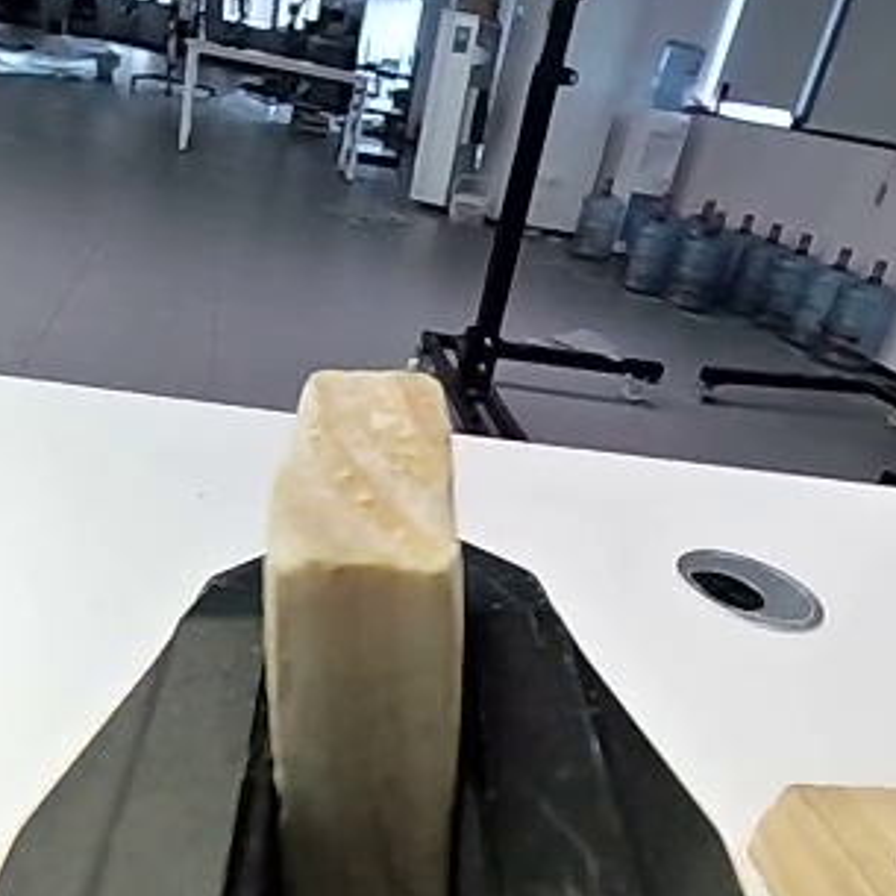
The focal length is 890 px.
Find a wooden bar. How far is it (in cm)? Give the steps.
Position in the image: (365, 580)
Endpoints: (271, 752), (456, 752)
Apparent size = 456 - 271 = 185 px
True size ≈ 1.3 cm
Depth = focal length · true size / apparent size = 890 · 1.3 / 185 = 6.3 cm
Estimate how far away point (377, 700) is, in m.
0.061
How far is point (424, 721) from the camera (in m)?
0.062
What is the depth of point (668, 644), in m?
0.324
